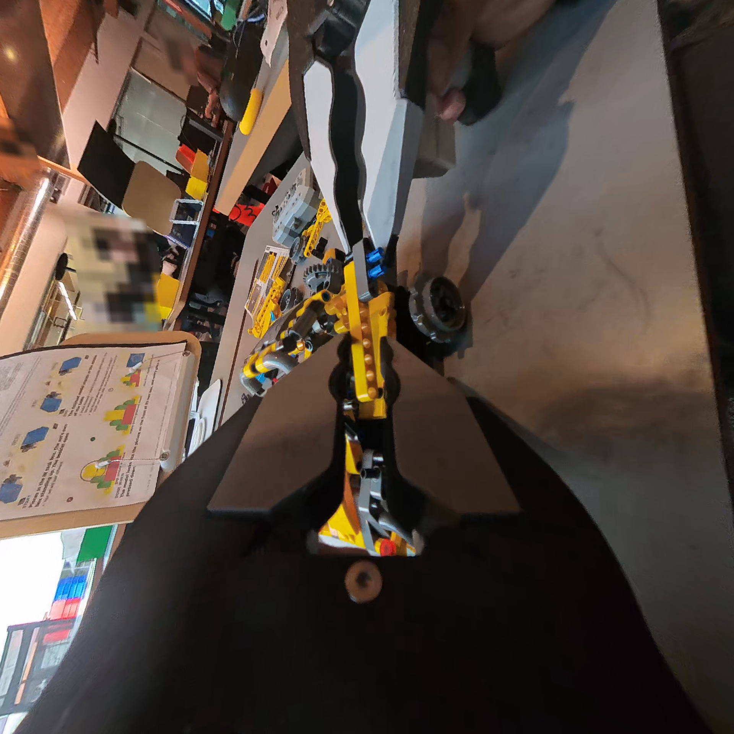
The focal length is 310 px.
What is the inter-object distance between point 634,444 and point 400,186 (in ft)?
0.457

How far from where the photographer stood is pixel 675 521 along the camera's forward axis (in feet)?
0.317

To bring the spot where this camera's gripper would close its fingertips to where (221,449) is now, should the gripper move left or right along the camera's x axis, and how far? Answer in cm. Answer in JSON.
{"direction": "left", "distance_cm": 3.6}

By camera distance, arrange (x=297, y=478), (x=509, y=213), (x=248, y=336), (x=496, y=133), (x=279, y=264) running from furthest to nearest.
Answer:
(x=248, y=336) > (x=279, y=264) > (x=496, y=133) > (x=509, y=213) > (x=297, y=478)

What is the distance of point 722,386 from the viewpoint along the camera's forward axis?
9.7 cm

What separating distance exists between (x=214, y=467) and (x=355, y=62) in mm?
173

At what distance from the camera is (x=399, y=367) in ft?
0.354

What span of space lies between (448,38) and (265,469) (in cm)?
20.3

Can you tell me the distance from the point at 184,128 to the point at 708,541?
4.289 metres

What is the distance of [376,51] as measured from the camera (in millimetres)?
127

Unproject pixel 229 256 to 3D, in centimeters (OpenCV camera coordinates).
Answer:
(-89.2, -71.8, 200.4)

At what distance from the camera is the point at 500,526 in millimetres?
62

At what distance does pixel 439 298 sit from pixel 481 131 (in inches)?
5.24

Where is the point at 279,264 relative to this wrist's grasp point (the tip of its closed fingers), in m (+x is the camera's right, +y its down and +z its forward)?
(-0.138, -0.147, 0.333)

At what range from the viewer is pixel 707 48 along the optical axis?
0.127m

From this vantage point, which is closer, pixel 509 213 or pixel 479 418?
pixel 479 418

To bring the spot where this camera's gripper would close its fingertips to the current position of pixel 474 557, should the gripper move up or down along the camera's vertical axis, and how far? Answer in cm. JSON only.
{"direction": "down", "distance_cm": 5.1}

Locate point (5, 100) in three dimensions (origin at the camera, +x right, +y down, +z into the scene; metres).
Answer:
(-4.888, -3.602, 4.160)

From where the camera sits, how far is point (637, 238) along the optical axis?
12.3 centimetres

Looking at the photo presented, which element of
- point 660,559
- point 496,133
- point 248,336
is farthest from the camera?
point 248,336

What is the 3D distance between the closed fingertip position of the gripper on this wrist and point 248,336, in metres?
0.442

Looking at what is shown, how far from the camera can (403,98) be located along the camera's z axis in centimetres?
12.5

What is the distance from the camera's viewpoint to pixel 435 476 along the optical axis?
0.071 meters

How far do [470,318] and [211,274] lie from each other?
6.222 feet

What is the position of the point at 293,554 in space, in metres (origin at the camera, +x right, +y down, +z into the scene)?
(-0.013, 0.034, 0.055)

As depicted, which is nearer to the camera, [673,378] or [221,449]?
[221,449]

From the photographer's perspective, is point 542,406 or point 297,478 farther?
point 542,406
